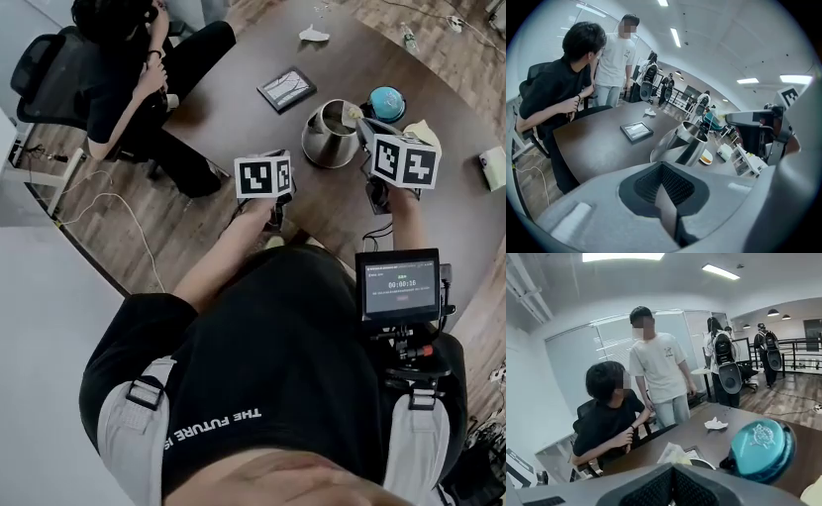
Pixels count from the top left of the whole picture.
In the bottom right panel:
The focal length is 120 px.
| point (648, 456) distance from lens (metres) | 0.459 |
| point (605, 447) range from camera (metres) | 0.596 |
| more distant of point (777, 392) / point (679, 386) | point (777, 392) |
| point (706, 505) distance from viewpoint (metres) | 0.046 |
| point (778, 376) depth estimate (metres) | 2.547 |
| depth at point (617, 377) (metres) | 0.647 |
